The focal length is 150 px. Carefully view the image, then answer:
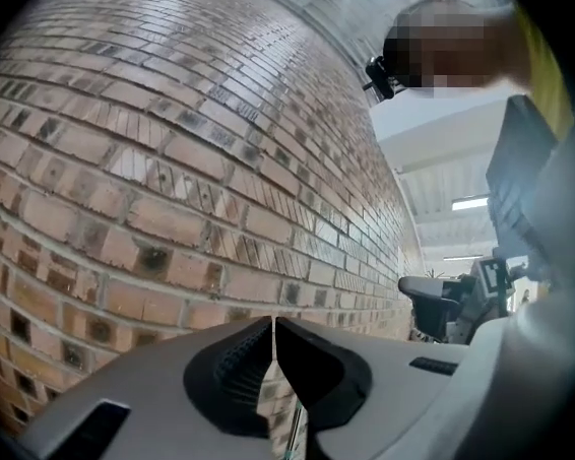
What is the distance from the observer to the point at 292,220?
0.352m

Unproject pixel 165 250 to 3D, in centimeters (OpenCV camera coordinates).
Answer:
(-17.6, 2.8, 18.2)

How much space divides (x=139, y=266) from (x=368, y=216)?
78.4 centimetres

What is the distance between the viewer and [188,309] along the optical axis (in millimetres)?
189

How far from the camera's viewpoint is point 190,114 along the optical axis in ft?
0.732

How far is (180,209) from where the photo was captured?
204 mm

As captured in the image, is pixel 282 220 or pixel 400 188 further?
pixel 400 188

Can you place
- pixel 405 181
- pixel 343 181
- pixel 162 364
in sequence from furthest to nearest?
pixel 405 181 > pixel 343 181 > pixel 162 364

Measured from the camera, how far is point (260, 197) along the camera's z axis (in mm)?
304

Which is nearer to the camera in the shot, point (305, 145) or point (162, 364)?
point (162, 364)

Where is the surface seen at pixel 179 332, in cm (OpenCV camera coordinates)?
(-16.2, 15.5, 17.1)

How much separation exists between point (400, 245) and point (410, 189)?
4.233 ft

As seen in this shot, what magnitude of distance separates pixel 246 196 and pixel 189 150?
13.2 centimetres

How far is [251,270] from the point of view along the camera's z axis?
270mm

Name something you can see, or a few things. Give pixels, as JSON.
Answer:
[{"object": "office chair", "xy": [438, 299]}, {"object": "mop handle", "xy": [295, 428]}]

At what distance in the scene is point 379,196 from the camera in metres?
0.853

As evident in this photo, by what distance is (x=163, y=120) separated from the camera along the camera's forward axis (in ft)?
0.621

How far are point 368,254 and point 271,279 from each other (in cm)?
50.6
